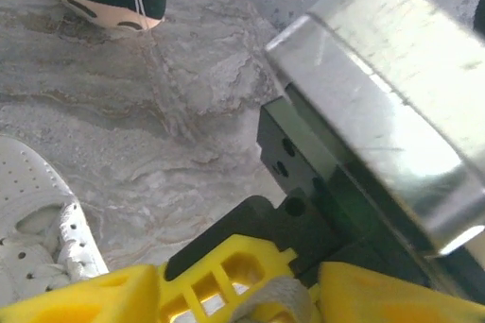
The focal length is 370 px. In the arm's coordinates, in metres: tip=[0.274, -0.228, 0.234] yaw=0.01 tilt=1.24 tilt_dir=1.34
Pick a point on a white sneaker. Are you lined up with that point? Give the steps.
White sneaker: at (8, 236)
Where the gripper would land if lowered straight down: (200, 305)
Error right in the picture ~ -0.052 m
Error up in the picture ~ 0.062 m
Picture right, in the arm's axes = (cos(yaw), sin(yaw)) = (cos(0.01), sin(0.01)) = (1.000, 0.010)
Picture up, in the arm's axes = (-sin(yaw), cos(yaw)) = (-0.010, 1.000)
Move = error right * picture right + error up * picture up = -0.052 * (1.000, 0.010) + 0.062 * (-0.010, 1.000) = (-0.053, 0.061) m
Goal = tip + move = (0.274, -0.228) + (-0.053, 0.061) = (0.221, -0.167) m
Length of the move = sqrt((-0.053)**2 + 0.061**2) = 0.081 m
Lined up (within 0.02 m)? 0.081 >= 0.02, so no
